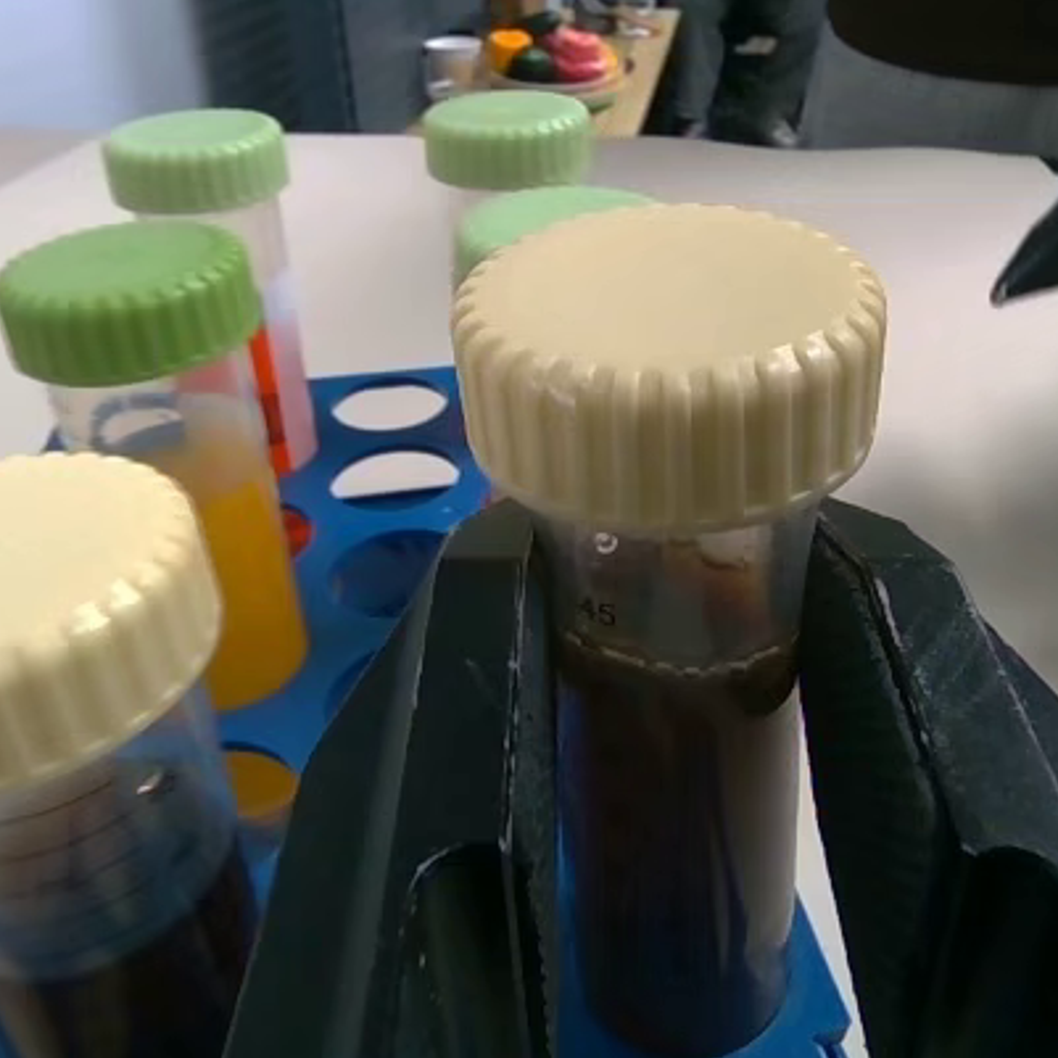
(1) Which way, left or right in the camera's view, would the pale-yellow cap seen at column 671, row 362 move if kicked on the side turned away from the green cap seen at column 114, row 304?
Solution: left
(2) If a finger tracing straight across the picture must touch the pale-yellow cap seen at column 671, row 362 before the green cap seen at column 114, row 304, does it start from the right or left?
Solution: right
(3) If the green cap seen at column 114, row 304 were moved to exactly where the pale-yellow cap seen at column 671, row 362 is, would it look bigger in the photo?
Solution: yes
